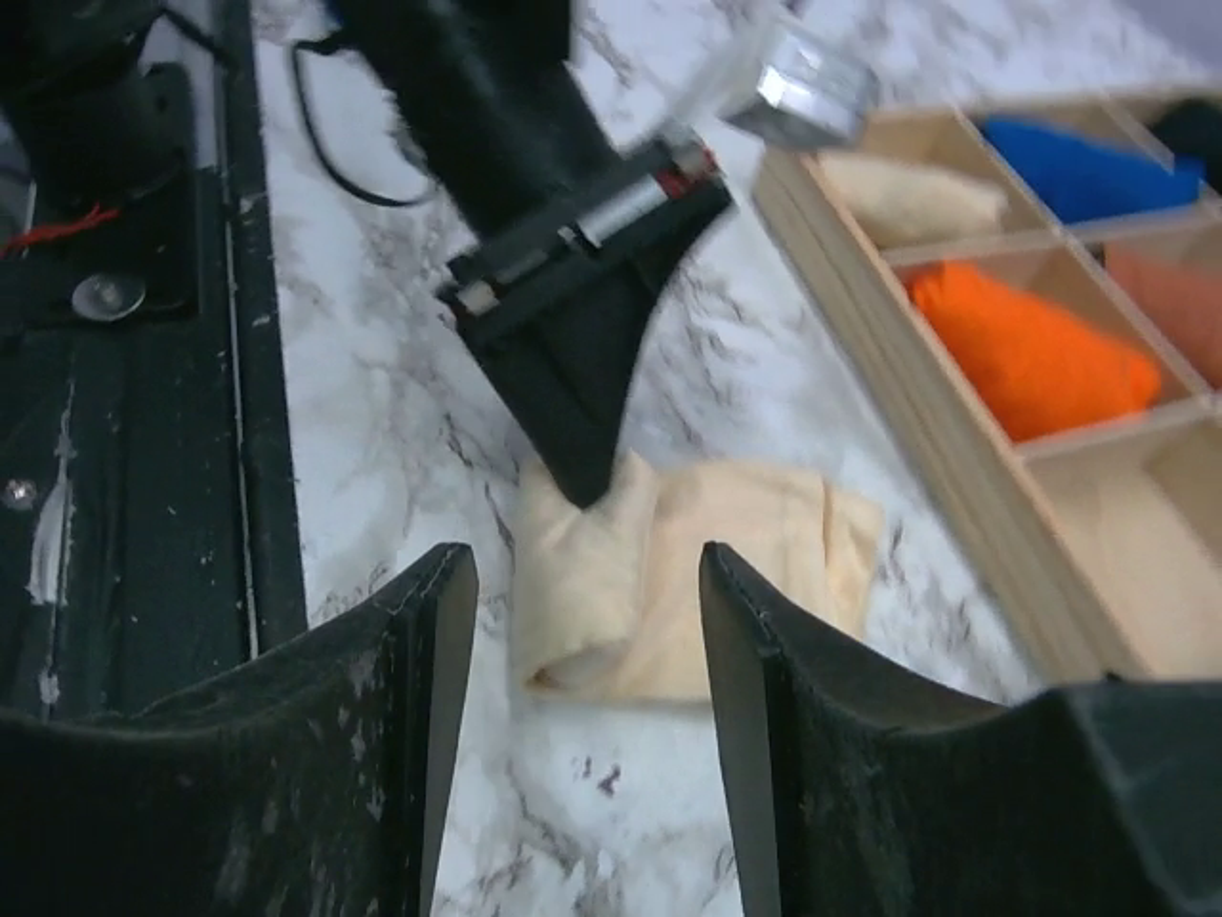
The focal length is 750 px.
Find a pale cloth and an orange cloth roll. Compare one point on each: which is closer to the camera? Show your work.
Pale cloth: at (608, 574), depth ≈ 24.9 cm
Orange cloth roll: at (1045, 371), depth ≈ 32.3 cm
Depths: 24.9 < 32.3
Closer: pale cloth
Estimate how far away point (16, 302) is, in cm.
32.8
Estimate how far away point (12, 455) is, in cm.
29.1
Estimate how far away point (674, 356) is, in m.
0.365
